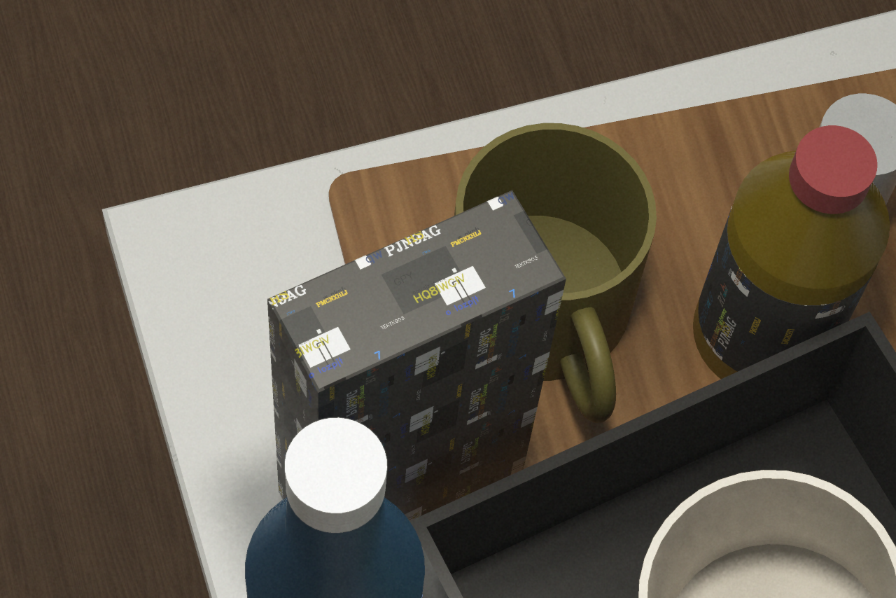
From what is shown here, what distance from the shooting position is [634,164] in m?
0.85

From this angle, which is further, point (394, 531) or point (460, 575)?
point (460, 575)

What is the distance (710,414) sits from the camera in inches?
32.56

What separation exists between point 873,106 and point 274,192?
0.847ft

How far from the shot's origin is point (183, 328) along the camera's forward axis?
89.4cm

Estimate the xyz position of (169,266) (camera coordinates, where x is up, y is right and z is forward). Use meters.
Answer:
(0.014, -0.119, 0.906)

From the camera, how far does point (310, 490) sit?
2.031ft

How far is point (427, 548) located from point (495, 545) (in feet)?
0.23

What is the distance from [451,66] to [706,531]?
119.2 centimetres

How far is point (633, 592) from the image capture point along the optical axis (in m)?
0.85

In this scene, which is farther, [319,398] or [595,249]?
[595,249]

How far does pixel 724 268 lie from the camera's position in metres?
0.83

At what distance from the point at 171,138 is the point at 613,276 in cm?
102.6

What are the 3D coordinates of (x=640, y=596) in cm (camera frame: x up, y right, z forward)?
(-10.2, 6.6, 72.5)

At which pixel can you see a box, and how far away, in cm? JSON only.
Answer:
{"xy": [425, 351], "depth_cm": 70.2}

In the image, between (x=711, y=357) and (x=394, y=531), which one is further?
(x=711, y=357)

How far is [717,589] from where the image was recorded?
80.1 centimetres

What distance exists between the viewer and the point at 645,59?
6.350ft
